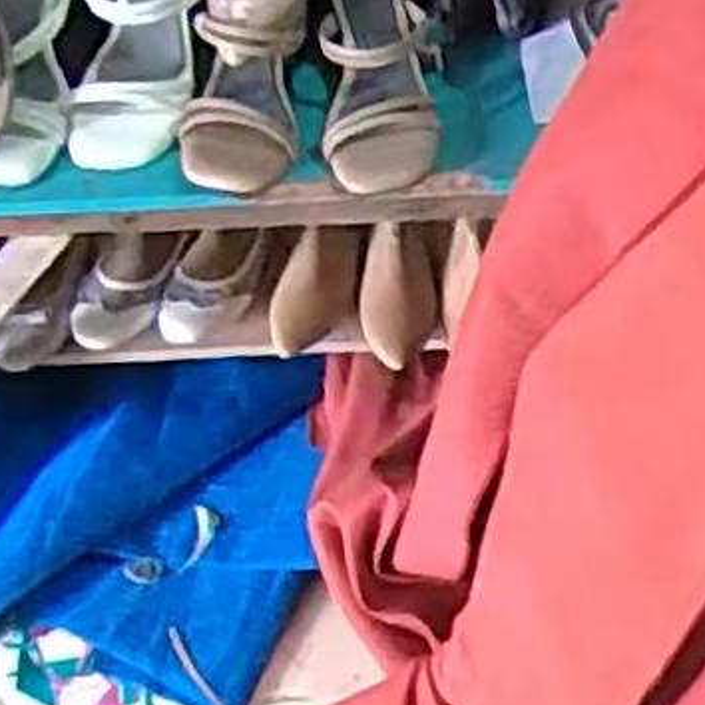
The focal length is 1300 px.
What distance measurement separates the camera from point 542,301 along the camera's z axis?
95.0 cm

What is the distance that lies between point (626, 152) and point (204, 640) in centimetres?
75.4

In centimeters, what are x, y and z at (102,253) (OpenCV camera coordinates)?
(-24.7, -9.8, 130.7)

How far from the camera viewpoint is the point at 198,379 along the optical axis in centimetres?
144.7

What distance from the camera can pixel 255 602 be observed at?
136.5cm

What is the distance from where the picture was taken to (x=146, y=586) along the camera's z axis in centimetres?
136.9

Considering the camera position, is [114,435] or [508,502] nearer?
[508,502]

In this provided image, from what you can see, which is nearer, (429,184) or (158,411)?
(429,184)

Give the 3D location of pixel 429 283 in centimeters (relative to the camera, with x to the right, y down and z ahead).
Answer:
(7.6, -6.8, 127.9)

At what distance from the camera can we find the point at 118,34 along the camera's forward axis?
0.964 meters

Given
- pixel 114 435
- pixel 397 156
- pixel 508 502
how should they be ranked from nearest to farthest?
1. pixel 397 156
2. pixel 508 502
3. pixel 114 435

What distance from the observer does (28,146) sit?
96.0 cm

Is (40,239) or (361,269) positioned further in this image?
(361,269)

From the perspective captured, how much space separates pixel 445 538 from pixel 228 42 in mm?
577

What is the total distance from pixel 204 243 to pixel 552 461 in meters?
0.442

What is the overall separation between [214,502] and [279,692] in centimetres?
21.3

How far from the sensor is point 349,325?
1.323 m

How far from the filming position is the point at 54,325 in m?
1.294

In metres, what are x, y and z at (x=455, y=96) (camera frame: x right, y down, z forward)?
(0.078, -0.194, 0.983)

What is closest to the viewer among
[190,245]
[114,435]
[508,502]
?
[508,502]

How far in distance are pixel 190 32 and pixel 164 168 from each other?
3.96 inches

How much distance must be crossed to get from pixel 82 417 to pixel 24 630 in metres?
0.233

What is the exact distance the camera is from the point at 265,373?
4.767 feet
